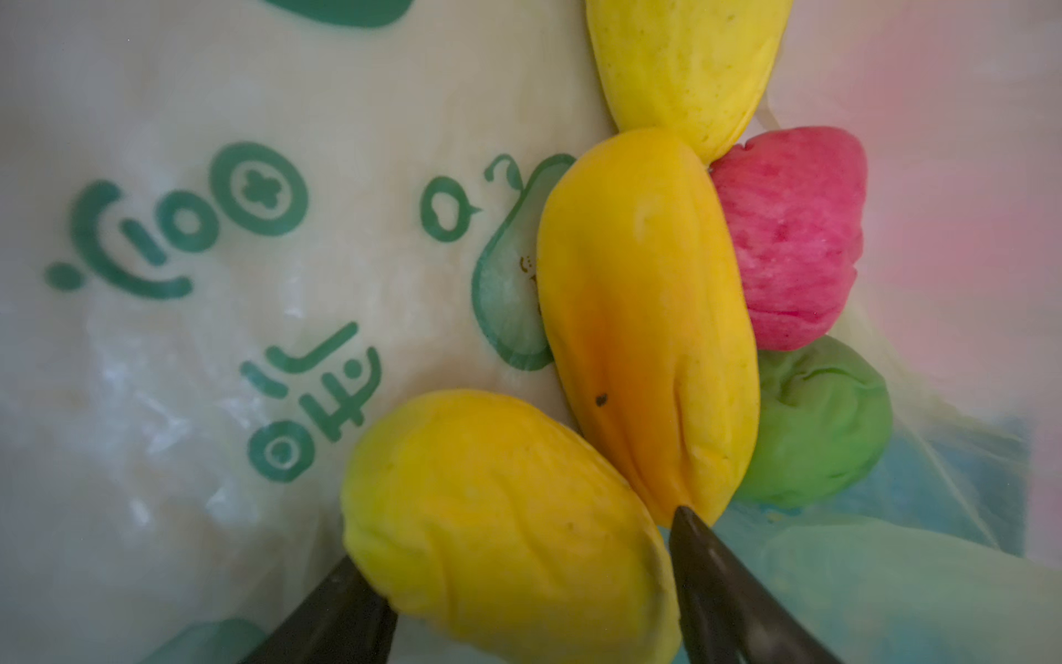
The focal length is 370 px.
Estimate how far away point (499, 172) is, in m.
0.105
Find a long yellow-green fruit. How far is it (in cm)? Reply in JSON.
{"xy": [503, 535], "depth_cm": 6.8}
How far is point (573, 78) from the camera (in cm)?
11.8
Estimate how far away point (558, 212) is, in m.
0.096
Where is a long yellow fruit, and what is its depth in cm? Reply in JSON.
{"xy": [639, 280], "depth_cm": 8.9}
